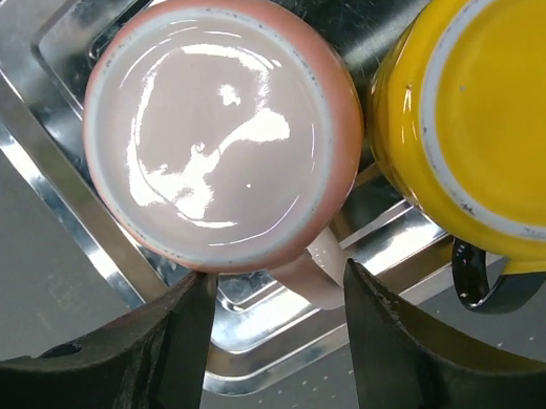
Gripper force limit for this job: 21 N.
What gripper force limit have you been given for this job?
My gripper force limit for this job is 21 N.
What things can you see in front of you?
I can see a pink mug, a yellow mug with a black handle, a metal tray or rack under them, a grey surface and my two black gripper fingers.
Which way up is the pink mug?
Upside down
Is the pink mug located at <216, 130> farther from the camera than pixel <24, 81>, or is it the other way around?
pixel <24, 81>
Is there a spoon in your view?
No, I don't see a spoon.
